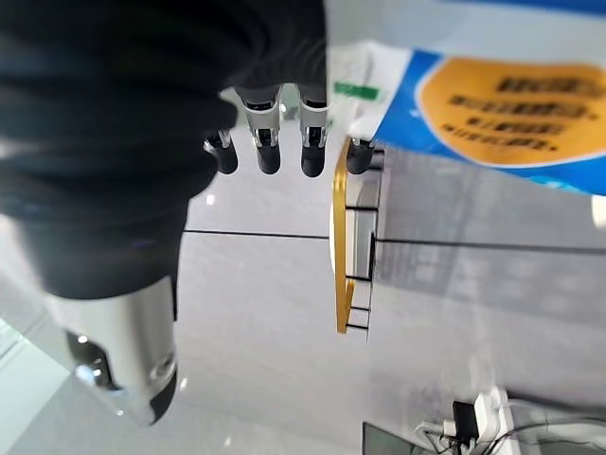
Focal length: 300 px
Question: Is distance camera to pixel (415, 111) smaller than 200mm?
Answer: Yes

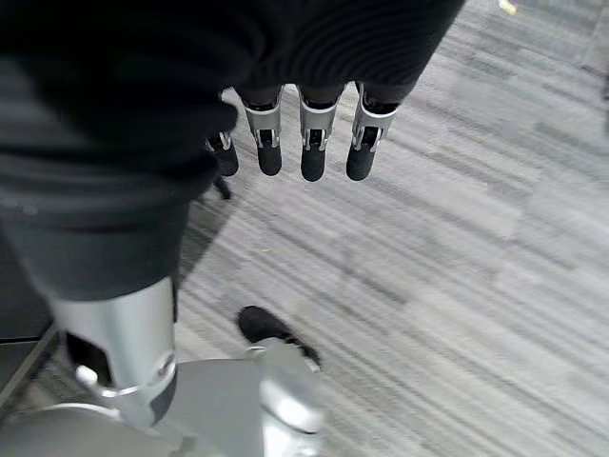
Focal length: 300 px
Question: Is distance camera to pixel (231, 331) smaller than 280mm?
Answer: No

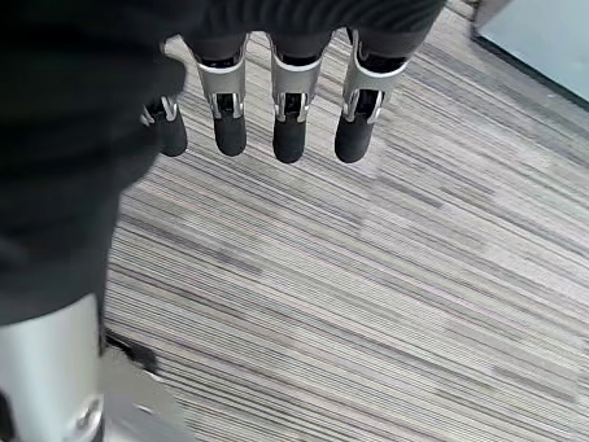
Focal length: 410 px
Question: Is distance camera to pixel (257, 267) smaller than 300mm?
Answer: No

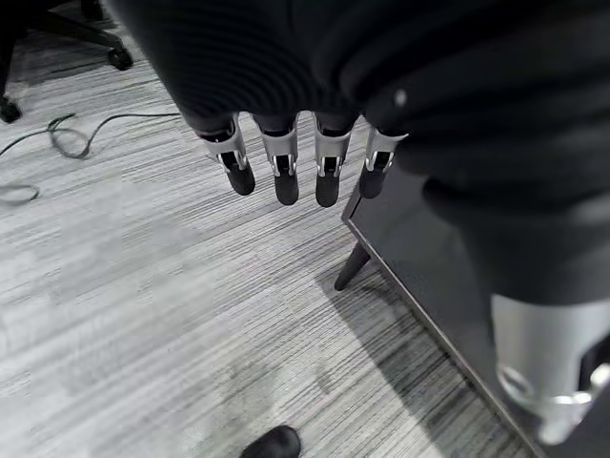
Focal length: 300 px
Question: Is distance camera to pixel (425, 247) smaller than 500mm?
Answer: Yes

